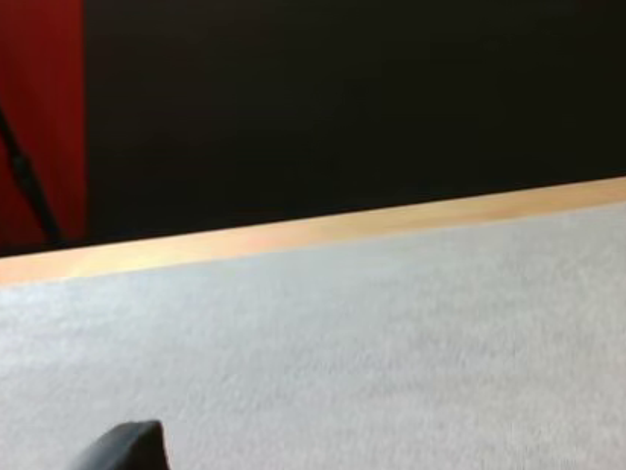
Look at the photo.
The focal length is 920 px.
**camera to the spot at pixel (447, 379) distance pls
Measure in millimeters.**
Around 661 millimeters.

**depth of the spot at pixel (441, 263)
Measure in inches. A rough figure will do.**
Around 31 inches.

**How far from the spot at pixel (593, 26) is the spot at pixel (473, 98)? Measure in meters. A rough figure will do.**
Around 0.19 meters.

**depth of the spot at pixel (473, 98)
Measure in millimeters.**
Around 1334 millimeters.

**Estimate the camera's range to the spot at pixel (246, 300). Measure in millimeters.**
Around 815 millimeters.

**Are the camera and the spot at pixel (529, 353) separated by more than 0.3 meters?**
Yes.

